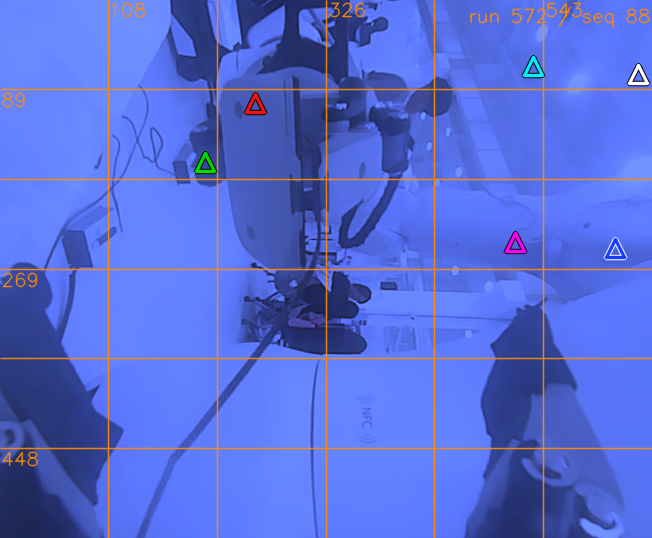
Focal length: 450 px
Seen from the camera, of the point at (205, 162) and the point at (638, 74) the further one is the point at (638, 74).
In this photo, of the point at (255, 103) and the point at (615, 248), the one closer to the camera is the point at (255, 103).
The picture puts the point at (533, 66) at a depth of 218.5 inches.
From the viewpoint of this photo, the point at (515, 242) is 19.7 inches away.
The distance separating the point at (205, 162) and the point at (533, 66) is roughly 246.9 inches.
